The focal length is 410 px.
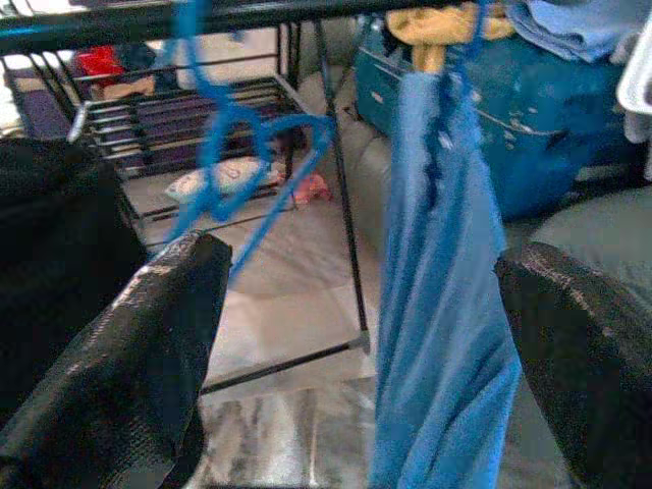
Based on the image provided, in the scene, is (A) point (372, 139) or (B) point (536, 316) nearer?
(B) point (536, 316)

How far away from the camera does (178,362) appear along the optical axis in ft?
0.232

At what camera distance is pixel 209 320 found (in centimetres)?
8.6

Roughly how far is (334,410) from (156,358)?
0.914 meters

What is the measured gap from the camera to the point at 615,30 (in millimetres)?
589

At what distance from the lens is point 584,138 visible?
1.970 feet

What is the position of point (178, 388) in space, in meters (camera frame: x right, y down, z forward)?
(-0.025, 0.026, 0.071)

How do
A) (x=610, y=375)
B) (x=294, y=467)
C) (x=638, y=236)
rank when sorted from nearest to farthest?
(x=610, y=375)
(x=638, y=236)
(x=294, y=467)

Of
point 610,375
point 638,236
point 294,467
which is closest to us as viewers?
point 610,375

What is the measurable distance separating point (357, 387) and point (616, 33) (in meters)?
0.803

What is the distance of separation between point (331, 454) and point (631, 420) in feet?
2.862

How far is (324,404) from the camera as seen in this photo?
913mm

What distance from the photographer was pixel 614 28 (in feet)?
1.947

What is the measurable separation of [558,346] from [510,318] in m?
0.019

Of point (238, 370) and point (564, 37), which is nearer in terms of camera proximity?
point (564, 37)

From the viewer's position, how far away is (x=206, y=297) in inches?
3.28

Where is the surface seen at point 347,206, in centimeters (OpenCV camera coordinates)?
(4.8, -7.2, 90.3)

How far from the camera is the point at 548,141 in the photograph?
0.595 meters

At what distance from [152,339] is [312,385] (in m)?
0.942

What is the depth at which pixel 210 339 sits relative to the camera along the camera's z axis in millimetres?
88

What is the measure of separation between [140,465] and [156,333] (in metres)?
0.021

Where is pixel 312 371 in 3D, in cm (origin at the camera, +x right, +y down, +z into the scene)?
(-3.2, 31.3, 97.7)

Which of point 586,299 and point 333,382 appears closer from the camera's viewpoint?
point 586,299
